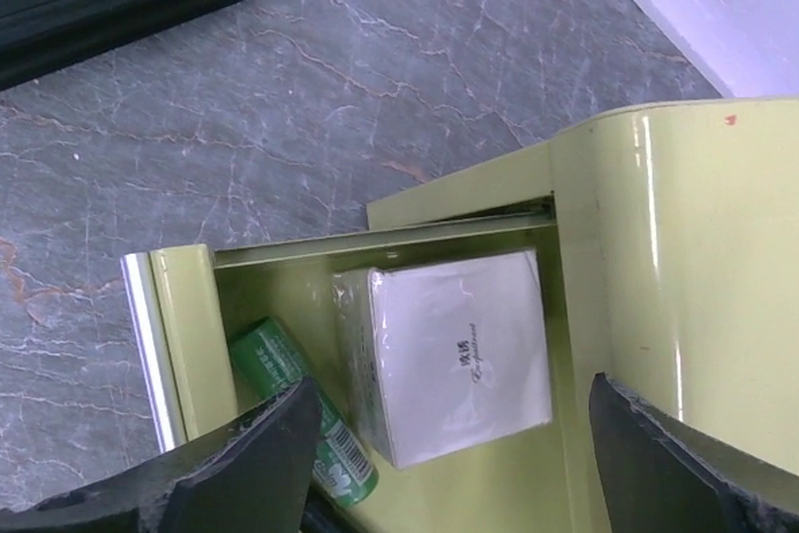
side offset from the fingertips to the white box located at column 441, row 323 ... Left: 0.4 cm
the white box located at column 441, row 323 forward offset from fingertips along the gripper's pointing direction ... 2.7 cm
